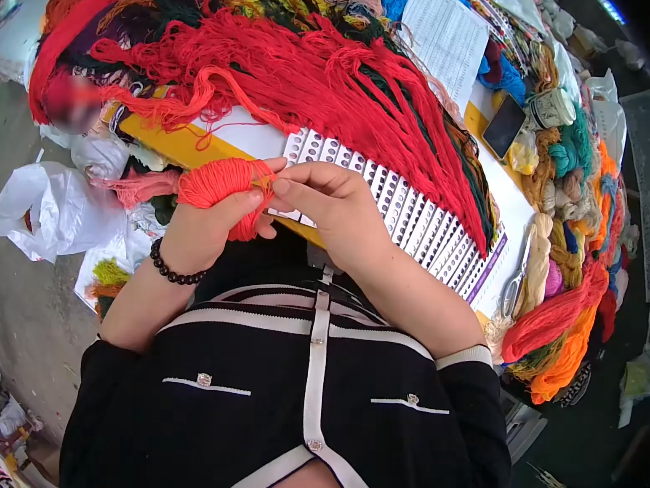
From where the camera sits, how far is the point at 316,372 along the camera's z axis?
209 millimetres

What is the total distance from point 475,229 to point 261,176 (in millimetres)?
400

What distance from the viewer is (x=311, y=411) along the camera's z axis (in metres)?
0.18

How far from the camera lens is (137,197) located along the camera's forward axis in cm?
79.1

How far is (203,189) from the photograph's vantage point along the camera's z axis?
0.674 feet

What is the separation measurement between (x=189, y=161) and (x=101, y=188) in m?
0.62

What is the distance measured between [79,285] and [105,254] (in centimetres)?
25.9

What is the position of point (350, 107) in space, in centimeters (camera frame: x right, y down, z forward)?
(4.3, -20.4, 35.7)

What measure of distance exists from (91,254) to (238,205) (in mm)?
1204

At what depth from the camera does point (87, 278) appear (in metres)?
0.84

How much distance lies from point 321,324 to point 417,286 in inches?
4.13

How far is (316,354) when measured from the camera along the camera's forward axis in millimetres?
225

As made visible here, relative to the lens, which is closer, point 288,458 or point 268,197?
point 288,458

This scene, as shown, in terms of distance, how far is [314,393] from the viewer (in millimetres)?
194

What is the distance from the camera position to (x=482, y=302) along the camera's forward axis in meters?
0.48

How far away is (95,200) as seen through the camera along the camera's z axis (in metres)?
0.62

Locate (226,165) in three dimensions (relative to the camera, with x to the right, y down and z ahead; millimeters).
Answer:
(-86, -71, 214)

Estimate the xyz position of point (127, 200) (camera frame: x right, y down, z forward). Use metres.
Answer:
(-0.738, -0.172, 0.773)

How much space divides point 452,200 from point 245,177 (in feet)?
1.20
